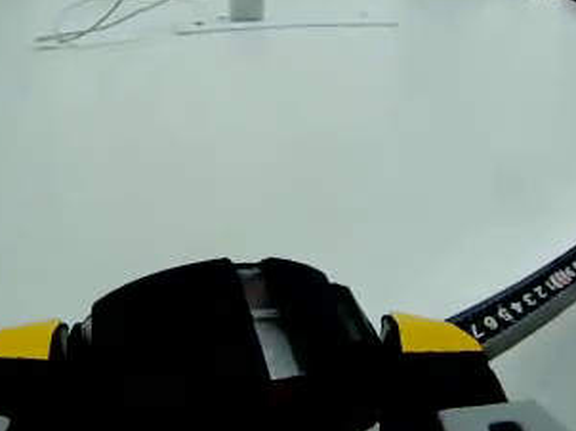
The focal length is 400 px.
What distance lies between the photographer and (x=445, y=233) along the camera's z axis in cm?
22.6

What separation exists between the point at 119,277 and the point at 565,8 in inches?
55.47

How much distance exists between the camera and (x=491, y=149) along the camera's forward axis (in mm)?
295

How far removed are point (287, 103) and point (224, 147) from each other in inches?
3.14

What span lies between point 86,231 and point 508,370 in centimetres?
22.3

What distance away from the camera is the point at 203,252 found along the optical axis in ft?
0.652

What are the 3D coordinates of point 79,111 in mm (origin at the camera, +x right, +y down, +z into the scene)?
(-164, -78, 279)

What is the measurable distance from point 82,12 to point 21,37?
4.33 inches

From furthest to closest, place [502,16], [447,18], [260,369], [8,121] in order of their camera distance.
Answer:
[502,16] > [447,18] > [8,121] > [260,369]

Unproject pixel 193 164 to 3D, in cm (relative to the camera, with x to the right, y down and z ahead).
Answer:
(-5.9, -3.1, 24.7)

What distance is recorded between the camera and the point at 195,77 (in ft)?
1.098

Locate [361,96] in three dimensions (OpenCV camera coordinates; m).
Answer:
(0.065, -0.101, 0.336)

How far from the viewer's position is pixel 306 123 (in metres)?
0.295

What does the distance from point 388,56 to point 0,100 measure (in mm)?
399

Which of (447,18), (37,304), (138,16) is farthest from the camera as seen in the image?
(447,18)

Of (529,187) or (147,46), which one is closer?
(529,187)

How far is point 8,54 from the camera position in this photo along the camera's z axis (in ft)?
1.156

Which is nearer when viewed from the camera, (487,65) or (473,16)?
(487,65)

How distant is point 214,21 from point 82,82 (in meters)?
0.207

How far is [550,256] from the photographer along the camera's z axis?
21.4 centimetres

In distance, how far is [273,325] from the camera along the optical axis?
82mm

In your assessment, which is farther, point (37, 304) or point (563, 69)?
point (563, 69)

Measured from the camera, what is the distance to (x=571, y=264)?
0.188 metres
